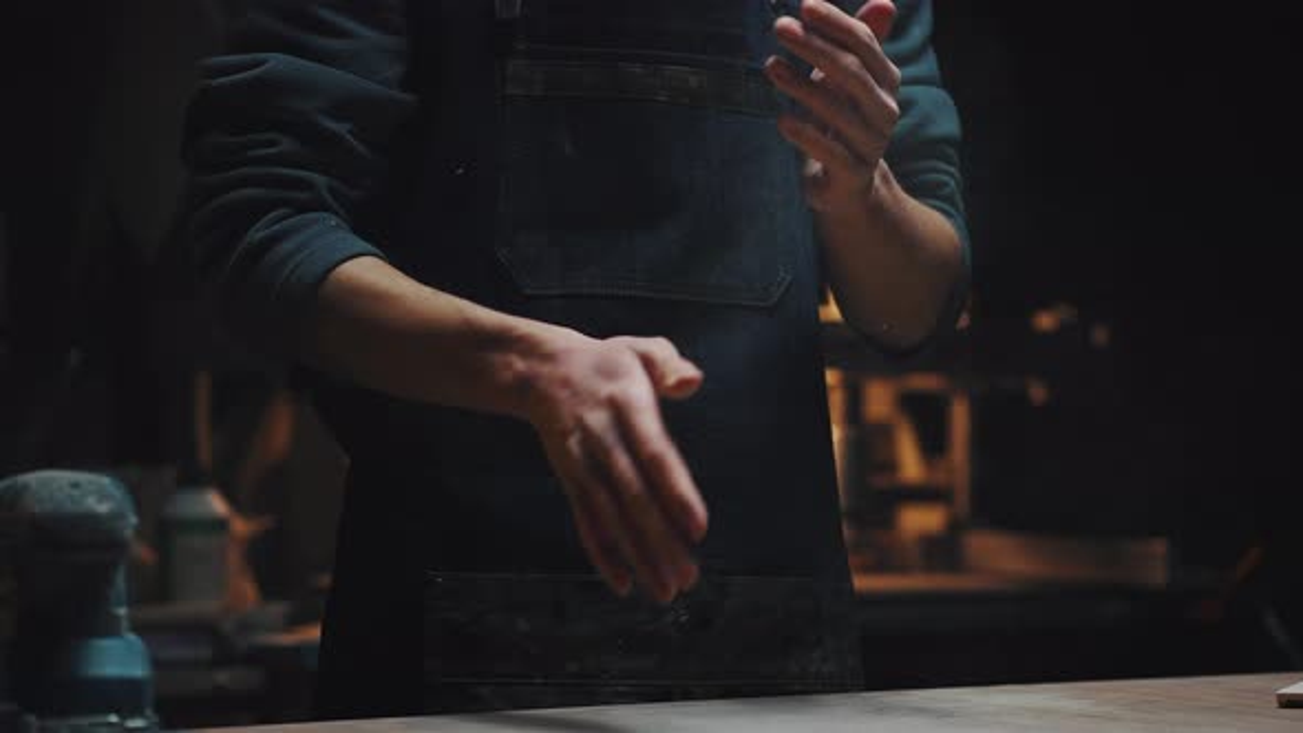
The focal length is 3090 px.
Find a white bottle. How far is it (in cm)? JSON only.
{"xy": [195, 546], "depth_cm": 448.3}
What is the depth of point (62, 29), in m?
4.449
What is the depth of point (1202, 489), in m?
5.671
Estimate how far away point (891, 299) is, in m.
2.541
